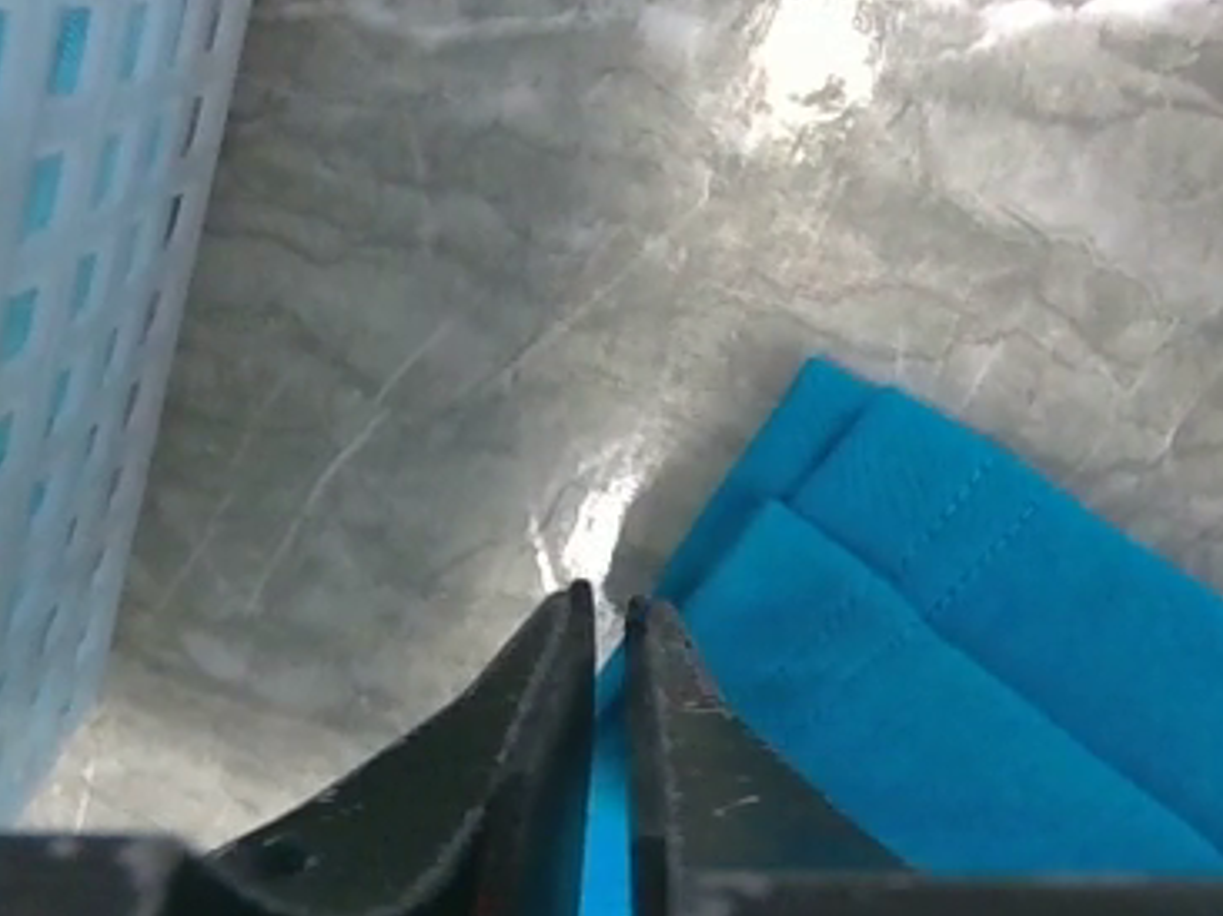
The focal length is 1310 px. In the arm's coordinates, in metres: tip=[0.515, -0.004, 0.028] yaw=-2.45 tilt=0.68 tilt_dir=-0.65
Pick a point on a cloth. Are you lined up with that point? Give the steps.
Cloth: at (994, 676)
Going straight down, the gripper lands at: (632, 591)
Error right in the image ≈ 0.044 m
Error up in the image ≈ -0.005 m
Image right, in the arm's axes = (cos(yaw), sin(yaw)) = (cos(-2.45), sin(-2.45)) = (-0.770, -0.638)
Image up, in the arm's axes = (-sin(yaw), cos(yaw)) = (0.638, -0.770)
Move = error right * image right + error up * image up = 0.044 * (-0.770, -0.638) + (-0.005) * (0.638, -0.770) = (-0.037, -0.024) m
Goal = tip + move = (0.515, -0.004) + (-0.037, -0.024) = (0.478, -0.028) m
Distance to move = sqrt((-0.037)^2 + (-0.024)^2) = 0.044 m
Lined up (within 0.02 m)? 0.044 >= 0.02, so no
